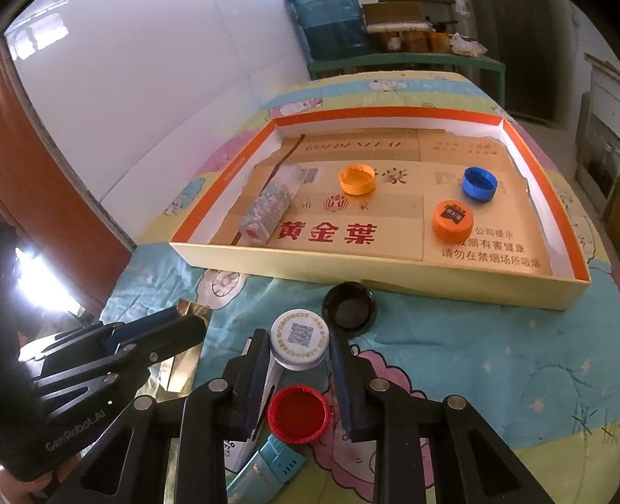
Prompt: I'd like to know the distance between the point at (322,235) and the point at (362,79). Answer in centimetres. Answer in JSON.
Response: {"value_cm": 52.2}

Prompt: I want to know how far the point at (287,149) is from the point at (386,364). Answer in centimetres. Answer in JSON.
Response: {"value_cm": 26.5}

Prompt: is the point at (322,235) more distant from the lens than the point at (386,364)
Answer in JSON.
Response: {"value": true}

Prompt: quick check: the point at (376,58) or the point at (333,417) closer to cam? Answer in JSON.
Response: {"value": "point at (333,417)"}

